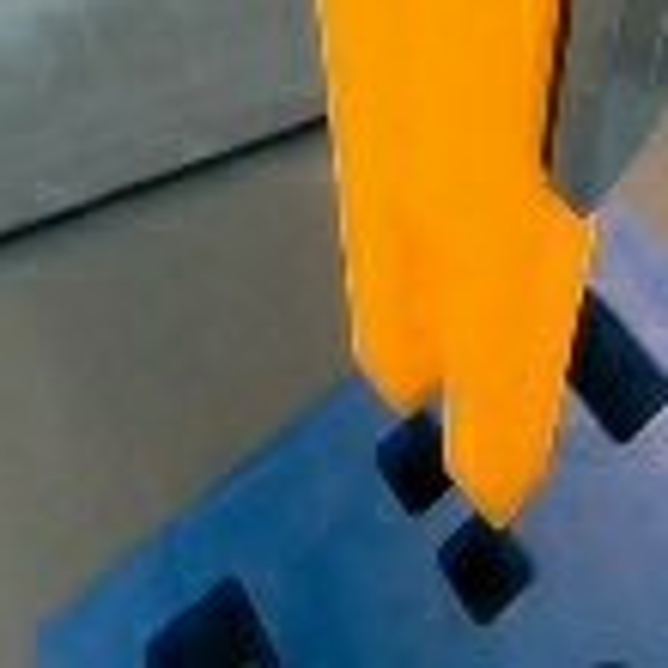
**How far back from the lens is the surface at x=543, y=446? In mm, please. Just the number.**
227

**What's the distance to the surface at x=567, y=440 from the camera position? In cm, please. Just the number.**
30.5

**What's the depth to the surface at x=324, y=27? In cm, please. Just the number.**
16.8

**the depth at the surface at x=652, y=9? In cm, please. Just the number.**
10.7

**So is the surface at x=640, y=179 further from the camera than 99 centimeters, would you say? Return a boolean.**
False

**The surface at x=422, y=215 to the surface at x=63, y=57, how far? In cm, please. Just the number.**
27.8

